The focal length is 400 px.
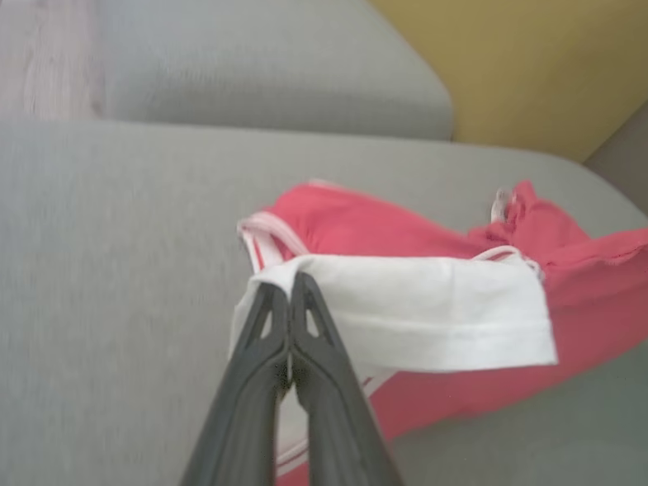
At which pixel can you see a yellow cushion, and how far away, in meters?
(527, 26), 0.690 meters

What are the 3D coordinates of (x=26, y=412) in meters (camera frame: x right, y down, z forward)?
(-0.135, 0.077, 0.167)

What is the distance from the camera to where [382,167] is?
425 millimetres

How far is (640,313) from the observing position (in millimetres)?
226

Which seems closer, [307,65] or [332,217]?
[332,217]

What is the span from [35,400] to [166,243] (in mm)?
115

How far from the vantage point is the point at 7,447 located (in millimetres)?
157

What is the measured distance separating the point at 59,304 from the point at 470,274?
20.3 centimetres

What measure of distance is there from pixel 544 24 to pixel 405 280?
2.383 ft

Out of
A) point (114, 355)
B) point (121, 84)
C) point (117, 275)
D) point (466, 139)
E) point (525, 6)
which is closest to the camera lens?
point (114, 355)

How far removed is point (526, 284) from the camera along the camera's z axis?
142mm

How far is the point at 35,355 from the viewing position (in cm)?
18.3

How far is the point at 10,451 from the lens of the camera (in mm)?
156

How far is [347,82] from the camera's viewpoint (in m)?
0.622

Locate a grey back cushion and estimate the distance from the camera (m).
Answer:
(254,35), 0.581 m

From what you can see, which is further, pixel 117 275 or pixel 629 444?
pixel 629 444

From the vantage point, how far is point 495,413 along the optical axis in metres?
0.263

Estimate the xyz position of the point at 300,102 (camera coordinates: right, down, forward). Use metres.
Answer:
(-0.034, -0.202, 0.584)
